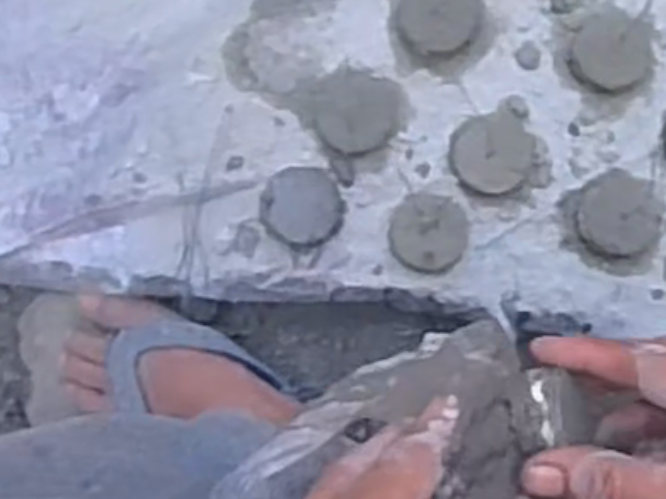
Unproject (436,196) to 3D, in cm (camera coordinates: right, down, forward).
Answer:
(5.7, -2.9, 65.0)

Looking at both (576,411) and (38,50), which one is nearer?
(576,411)

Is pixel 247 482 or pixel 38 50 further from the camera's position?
pixel 38 50

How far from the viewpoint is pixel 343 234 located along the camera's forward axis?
68.0cm

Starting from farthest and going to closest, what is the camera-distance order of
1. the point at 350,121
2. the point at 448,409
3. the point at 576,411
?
1. the point at 350,121
2. the point at 576,411
3. the point at 448,409

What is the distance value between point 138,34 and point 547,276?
271 millimetres

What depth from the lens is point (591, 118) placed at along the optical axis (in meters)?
0.674

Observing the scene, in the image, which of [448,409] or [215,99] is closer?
[448,409]

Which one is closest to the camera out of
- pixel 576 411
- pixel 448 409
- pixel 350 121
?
pixel 448 409

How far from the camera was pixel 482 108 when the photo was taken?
669 mm

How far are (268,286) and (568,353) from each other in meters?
0.255

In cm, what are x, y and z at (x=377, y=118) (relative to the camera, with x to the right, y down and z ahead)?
(2.5, -7.4, 66.9)

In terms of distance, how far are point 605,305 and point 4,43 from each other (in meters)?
0.373

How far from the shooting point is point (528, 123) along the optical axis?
2.198 ft

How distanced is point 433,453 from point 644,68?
0.357 metres

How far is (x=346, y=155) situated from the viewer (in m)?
0.669

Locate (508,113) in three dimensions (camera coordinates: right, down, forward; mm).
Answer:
(100, -78, 669)

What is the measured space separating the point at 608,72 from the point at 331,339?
236 millimetres

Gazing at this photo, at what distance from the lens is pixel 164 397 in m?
0.687

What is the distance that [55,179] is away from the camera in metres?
0.676

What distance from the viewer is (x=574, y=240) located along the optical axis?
67.0 cm

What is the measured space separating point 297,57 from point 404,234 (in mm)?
123

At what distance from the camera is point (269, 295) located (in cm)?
68.2
